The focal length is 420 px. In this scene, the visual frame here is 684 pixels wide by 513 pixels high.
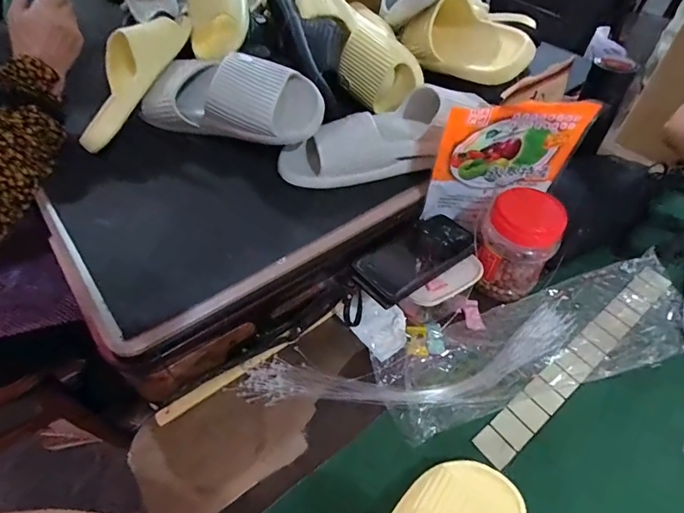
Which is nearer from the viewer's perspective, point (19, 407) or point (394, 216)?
point (394, 216)

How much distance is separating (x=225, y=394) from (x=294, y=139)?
32.5cm

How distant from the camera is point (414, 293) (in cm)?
50.4

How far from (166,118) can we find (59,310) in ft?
1.320

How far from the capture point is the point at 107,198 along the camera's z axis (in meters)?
0.573

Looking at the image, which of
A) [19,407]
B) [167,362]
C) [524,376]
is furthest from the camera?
[19,407]

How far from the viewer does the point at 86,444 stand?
1.065m

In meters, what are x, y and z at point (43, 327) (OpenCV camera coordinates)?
(-0.502, 0.120, 0.727)

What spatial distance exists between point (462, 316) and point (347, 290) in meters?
0.157

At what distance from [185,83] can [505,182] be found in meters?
0.452

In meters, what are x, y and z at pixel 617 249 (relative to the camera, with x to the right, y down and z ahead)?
(0.432, -0.012, 0.648)

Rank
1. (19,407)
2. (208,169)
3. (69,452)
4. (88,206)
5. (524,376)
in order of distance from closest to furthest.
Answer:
(524,376) → (88,206) → (208,169) → (19,407) → (69,452)

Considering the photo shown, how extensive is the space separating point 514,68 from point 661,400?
1.477 feet

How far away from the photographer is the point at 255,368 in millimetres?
507

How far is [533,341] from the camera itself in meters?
0.528

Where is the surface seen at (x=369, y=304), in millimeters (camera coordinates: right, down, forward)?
(37, 64, 564)

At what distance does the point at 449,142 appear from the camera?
500 mm

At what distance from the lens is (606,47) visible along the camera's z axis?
1.932 m

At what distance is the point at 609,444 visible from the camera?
457mm

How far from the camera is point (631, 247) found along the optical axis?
65.5 cm

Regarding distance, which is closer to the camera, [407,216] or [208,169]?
[407,216]

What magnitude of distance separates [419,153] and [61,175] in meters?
0.480

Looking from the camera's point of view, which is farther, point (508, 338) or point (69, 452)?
point (69, 452)
